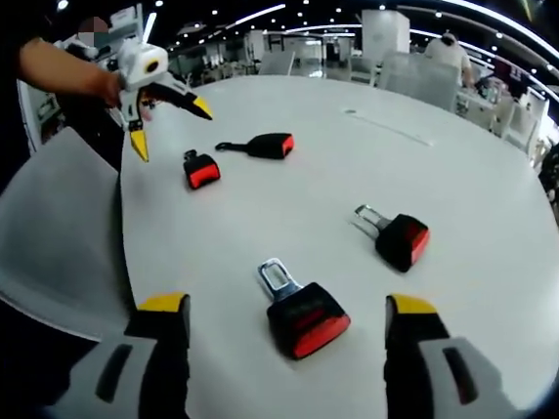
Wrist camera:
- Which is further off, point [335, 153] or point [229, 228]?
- point [335, 153]
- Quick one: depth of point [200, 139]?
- 44.9 centimeters
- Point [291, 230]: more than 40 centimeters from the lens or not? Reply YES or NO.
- NO
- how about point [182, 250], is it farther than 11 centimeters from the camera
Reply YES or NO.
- YES
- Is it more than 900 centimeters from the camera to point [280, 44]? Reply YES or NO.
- NO
